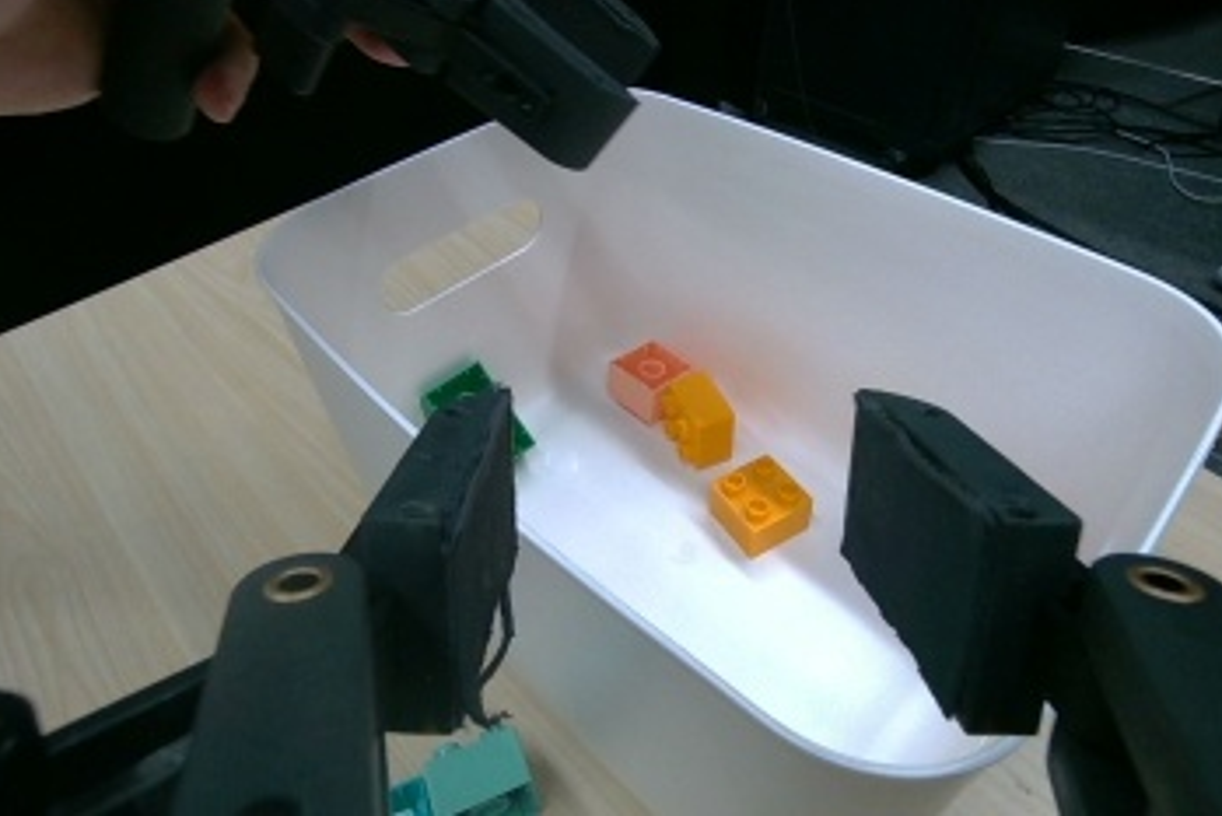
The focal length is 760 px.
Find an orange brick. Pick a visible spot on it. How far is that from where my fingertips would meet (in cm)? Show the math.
Where the fingertips would meet: pixel (678, 438), depth ≈ 11.2 cm
Orange brick: pixel (758, 499), depth ≈ 31.7 cm
Ahead = object depth − fingertip depth = 31.7 − 11.2 = 20.5 cm
Right of the fingertips ≈ 4.9 cm
Down from the fingertips ≈ 3.7 cm
Straight-line distance = √(ahead² + right² + down²) = √(20.5² + 4.9² + 3.7²) = 21.4 cm
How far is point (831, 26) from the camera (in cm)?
164.8
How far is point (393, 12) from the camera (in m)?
0.155
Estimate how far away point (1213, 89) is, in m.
1.945
